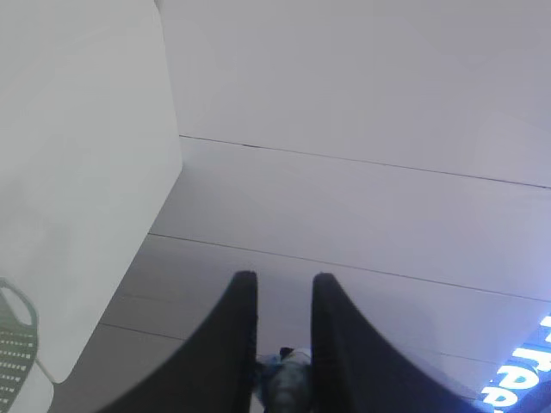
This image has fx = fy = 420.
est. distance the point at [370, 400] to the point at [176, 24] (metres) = 0.94
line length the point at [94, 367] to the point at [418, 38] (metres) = 1.70
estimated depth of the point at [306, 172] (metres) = 1.09
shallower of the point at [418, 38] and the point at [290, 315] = point at [418, 38]
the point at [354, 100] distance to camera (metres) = 0.93
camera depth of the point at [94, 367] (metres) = 1.73
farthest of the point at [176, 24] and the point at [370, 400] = point at [176, 24]
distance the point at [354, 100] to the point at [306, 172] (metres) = 0.24
